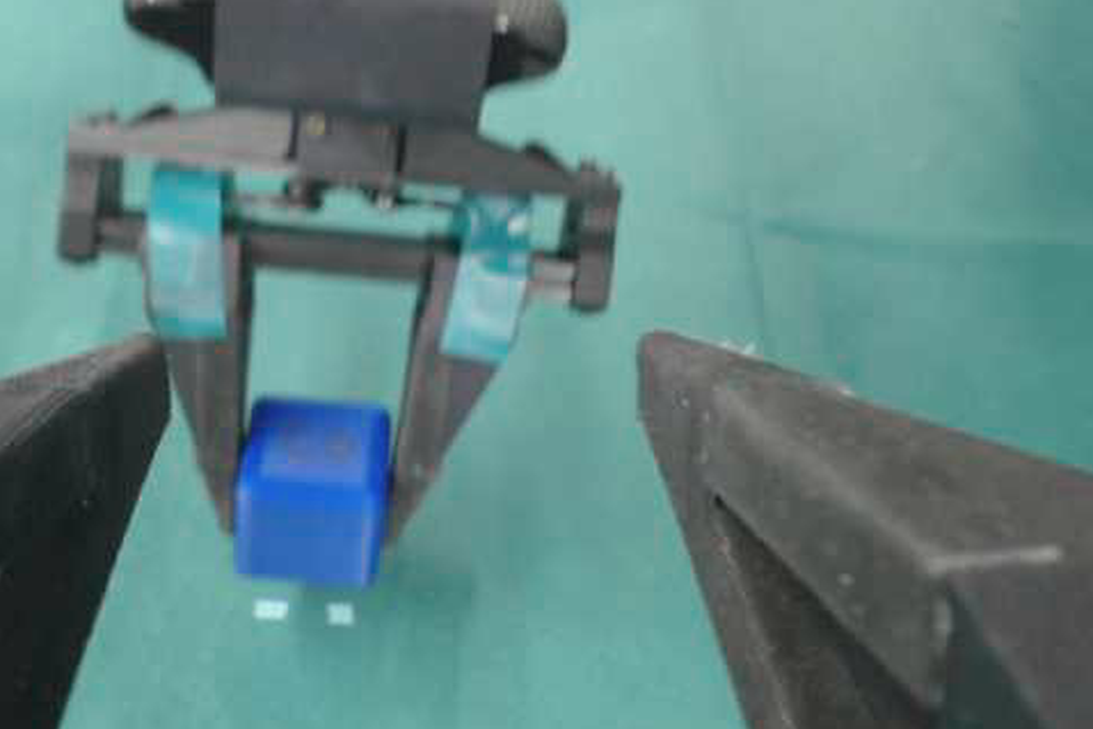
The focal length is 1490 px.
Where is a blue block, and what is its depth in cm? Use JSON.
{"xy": [314, 458], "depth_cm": 34.7}
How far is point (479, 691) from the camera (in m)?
0.41
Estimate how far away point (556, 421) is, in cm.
48.6
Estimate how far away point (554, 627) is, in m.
0.43
